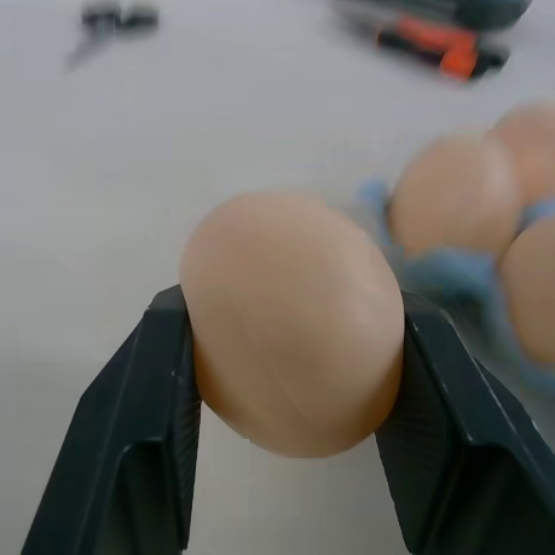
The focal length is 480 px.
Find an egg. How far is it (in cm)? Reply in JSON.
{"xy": [293, 298], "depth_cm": 6.8}
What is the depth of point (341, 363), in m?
0.067
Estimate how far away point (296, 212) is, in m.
0.076
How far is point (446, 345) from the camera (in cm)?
6.9
